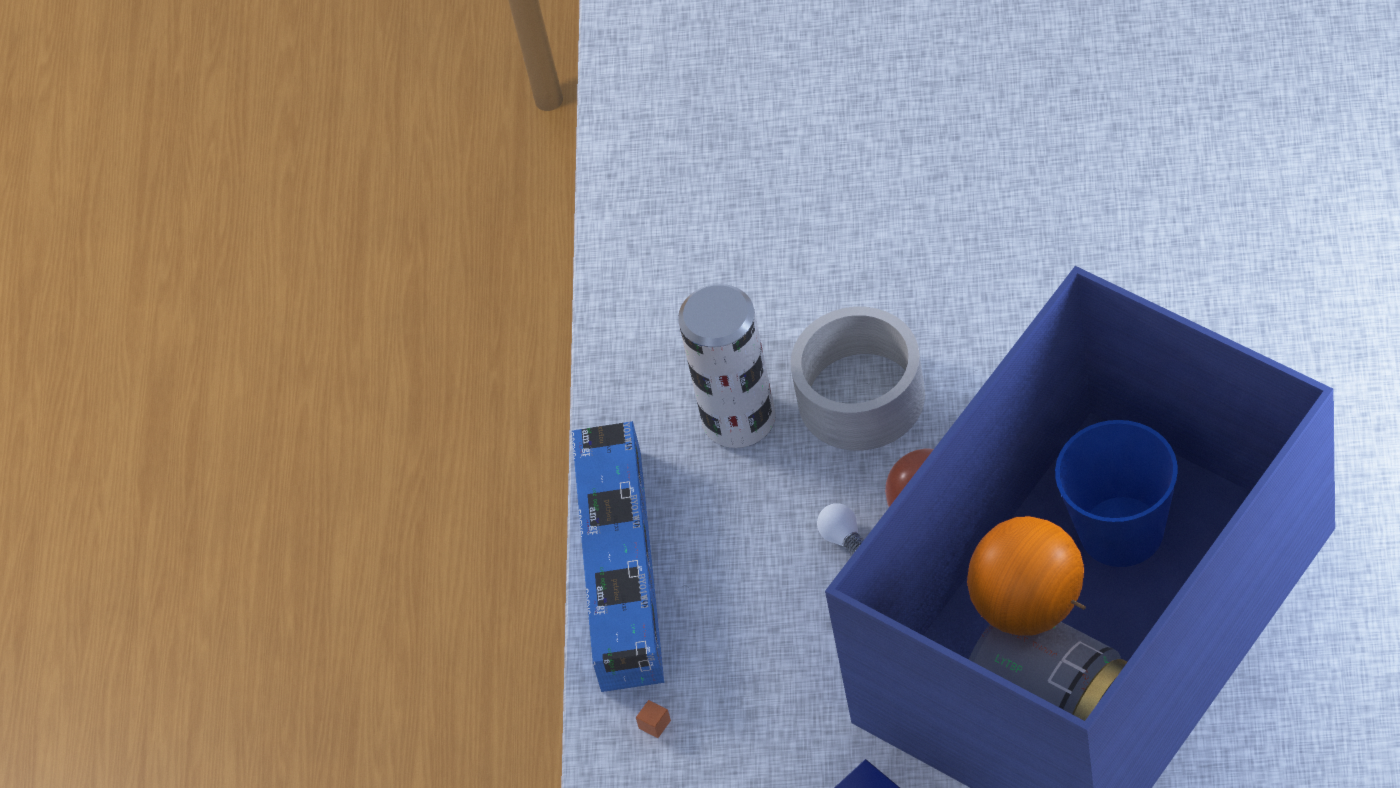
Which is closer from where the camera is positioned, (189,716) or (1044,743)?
(1044,743)

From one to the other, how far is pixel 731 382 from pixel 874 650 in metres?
0.270

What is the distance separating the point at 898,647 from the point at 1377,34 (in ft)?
2.326

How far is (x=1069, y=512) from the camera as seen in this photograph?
2.850 metres

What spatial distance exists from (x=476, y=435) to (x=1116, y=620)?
114.0cm

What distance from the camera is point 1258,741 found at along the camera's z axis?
2.796 meters

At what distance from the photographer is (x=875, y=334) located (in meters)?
2.994

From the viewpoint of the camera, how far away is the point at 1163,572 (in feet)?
9.440

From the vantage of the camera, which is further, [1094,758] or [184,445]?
[184,445]

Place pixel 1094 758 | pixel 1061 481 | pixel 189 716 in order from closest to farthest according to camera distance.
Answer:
pixel 1094 758 < pixel 1061 481 < pixel 189 716

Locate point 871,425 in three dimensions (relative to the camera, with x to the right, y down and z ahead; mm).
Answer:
(120, 22, 2946)

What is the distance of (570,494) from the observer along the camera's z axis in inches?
117.40

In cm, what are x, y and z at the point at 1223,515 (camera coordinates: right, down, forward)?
(36.2, 8.4, 289.7)

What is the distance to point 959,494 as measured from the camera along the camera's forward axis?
281.8 cm

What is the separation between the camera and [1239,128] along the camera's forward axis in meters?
3.089

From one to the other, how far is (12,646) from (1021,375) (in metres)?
1.328

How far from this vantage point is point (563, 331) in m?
3.938
